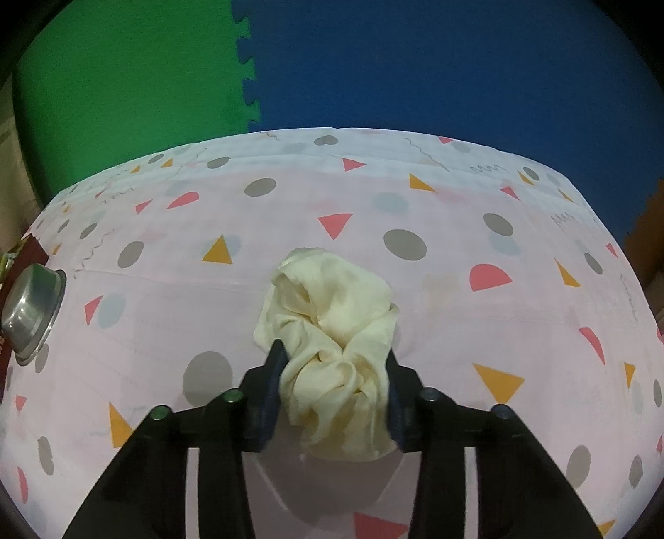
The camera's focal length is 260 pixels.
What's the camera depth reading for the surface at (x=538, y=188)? about 9.7 inches
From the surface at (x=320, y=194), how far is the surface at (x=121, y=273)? about 7.5 inches
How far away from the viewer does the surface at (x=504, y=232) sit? about 7.3 inches
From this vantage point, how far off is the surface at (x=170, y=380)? about 4.5 inches
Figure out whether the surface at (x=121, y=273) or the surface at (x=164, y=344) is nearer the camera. the surface at (x=164, y=344)
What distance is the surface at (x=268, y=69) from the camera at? about 10.5 inches
